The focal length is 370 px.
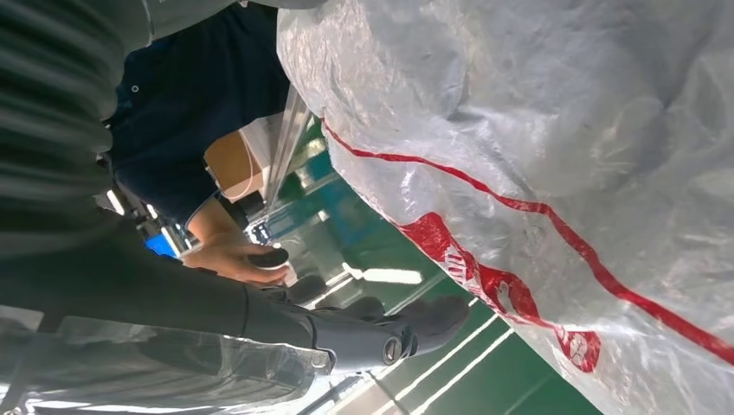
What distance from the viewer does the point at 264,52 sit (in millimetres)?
786

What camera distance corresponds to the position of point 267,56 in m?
0.794
